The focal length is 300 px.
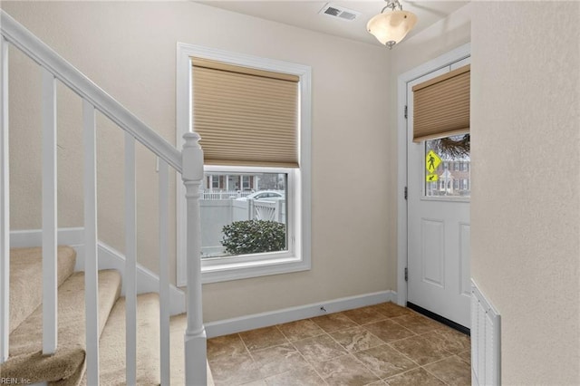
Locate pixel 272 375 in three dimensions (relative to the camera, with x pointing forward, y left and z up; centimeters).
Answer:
(183, 11, -110)

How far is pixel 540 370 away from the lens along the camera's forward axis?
749 millimetres

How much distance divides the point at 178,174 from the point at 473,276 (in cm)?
196

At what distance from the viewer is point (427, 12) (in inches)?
95.3

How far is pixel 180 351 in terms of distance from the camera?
1518 mm

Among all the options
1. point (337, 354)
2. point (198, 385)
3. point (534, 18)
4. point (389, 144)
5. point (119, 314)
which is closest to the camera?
point (534, 18)

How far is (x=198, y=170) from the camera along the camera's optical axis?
1193 mm

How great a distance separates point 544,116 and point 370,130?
7.35ft

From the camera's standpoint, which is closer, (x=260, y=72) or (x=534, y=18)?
(x=534, y=18)

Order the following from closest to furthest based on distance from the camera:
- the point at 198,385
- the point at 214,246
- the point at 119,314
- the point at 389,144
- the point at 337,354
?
the point at 198,385, the point at 119,314, the point at 337,354, the point at 214,246, the point at 389,144

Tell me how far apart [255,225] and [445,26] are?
227cm

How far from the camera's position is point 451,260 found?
2521 mm

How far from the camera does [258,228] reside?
8.61 feet

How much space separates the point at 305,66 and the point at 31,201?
2.23 metres

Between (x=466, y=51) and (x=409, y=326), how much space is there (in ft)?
7.22

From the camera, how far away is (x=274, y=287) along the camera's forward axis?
255 cm

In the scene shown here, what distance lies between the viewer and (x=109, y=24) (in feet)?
6.80

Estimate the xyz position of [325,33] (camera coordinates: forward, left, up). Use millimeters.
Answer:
(2727, -320, 1424)

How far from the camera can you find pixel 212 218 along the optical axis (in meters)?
2.46

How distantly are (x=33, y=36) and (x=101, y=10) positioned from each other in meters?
1.33

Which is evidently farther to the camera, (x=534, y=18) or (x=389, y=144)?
(x=389, y=144)

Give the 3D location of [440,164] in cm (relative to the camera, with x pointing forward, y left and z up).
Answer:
(259, -128, 24)
